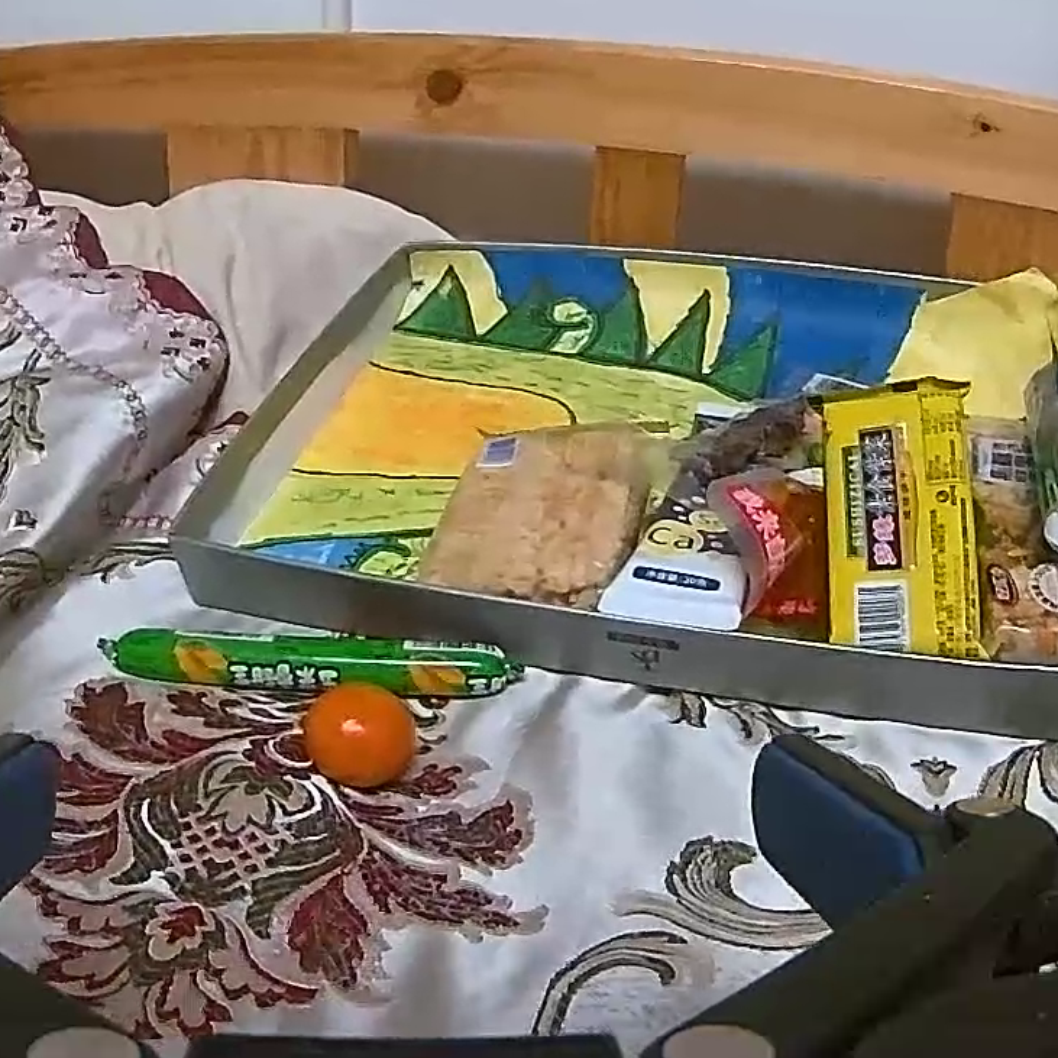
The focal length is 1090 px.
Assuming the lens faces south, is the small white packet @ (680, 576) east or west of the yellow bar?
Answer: East.
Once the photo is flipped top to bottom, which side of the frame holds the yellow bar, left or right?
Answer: Right.
